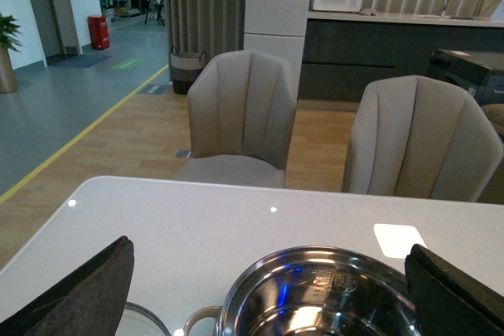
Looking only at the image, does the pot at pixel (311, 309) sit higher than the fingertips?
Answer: no
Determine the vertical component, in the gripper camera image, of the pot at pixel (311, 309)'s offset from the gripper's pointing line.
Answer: down by 27.8 centimeters
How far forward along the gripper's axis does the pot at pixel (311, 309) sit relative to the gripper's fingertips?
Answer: 20.1 centimeters
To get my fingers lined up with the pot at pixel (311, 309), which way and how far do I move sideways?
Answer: right by 8.3 centimeters
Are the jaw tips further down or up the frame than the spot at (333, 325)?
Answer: up
